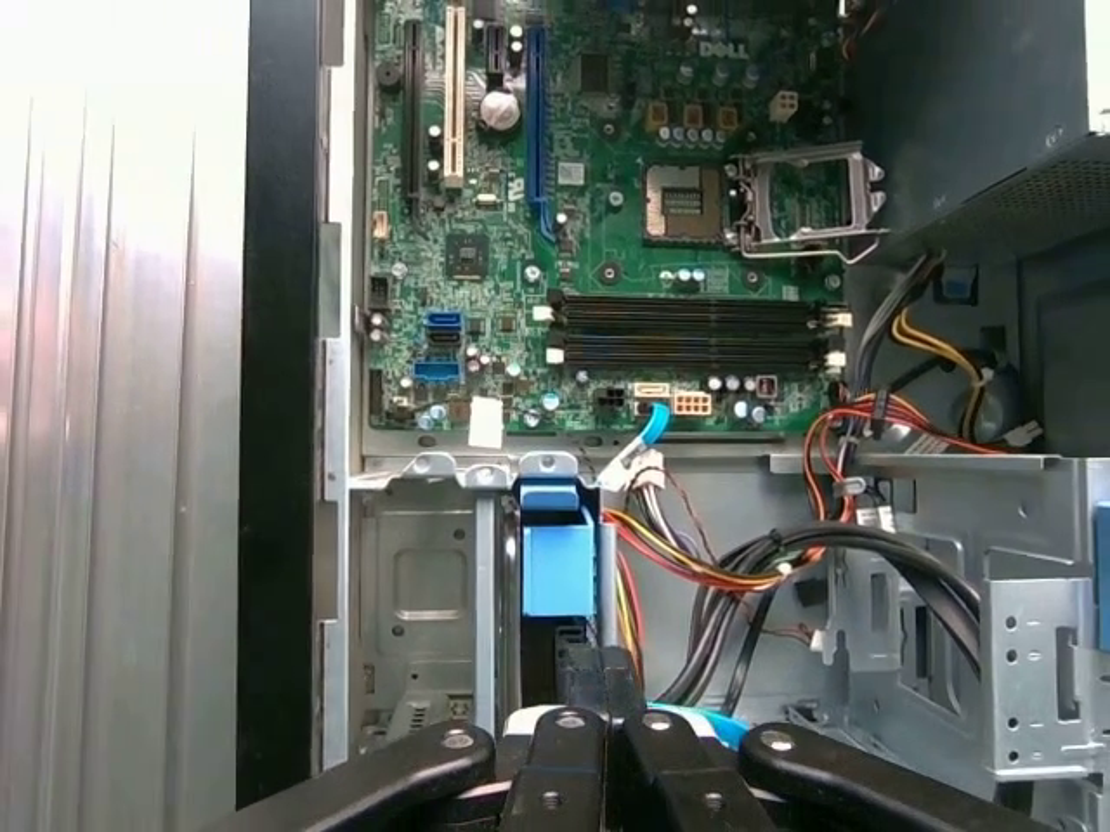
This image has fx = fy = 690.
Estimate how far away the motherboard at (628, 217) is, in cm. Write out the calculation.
Real size ≈ 24.6 cm
Opposite edges: (368, 217), (869, 217)
Size in the image = 869 - 368 = 501 px
Depth = focal length * real size / size in the image = 690 * 24.6 / 501 = 33.9 cm
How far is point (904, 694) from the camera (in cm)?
30.6
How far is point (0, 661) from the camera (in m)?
0.330
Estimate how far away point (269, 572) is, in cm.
17.6
